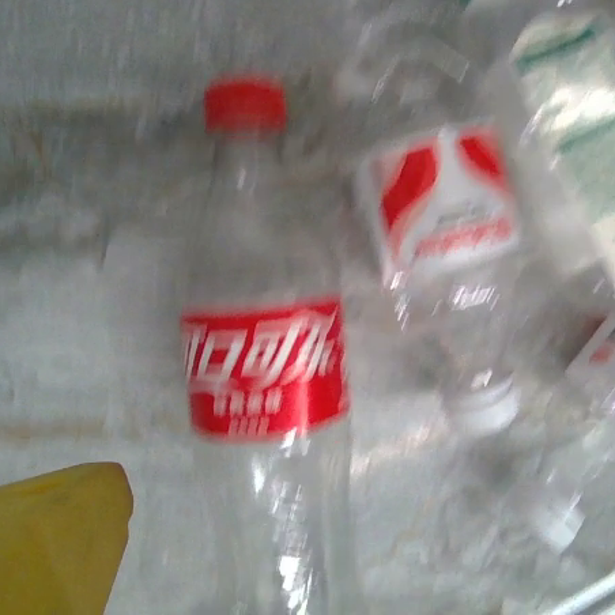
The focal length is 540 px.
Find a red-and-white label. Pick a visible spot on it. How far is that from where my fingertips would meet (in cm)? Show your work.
Where the fingertips would meet: pixel (392, 490), depth ≈ 9.3 cm
Red-and-white label: pixel (264, 370), depth ≈ 18.1 cm
Forward = object depth - fingertip depth = 18.1 - 9.3 = 8.8 cm
Right of the fingertips ≈ -4.2 cm
Down from the fingertips ≈ -0.7 cm
Total distance = sqrt(forward^2 + right^2 + down^2) = sqrt(8.8^2 + (-4.2)^2 + (-0.7)^2) = 9.8 cm
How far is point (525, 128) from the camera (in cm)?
21.6
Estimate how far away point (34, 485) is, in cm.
8.2
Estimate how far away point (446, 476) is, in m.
0.267
